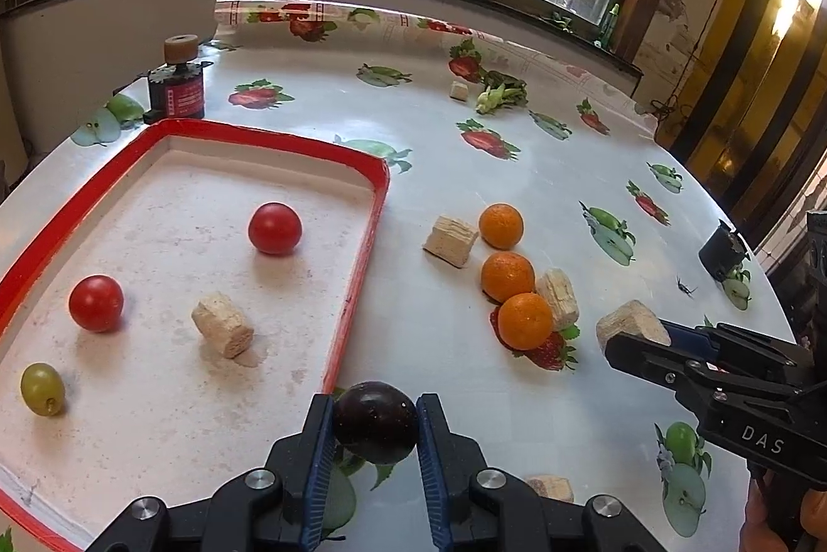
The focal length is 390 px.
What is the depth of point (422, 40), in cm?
52.6
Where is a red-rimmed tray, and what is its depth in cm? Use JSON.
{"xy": [161, 416], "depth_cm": 16.4}
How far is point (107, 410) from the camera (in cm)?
15.7
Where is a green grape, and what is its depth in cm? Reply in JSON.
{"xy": [49, 393], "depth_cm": 13.5}
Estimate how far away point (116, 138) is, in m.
0.290
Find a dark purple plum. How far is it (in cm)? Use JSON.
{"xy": [373, 416], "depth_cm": 11.0}
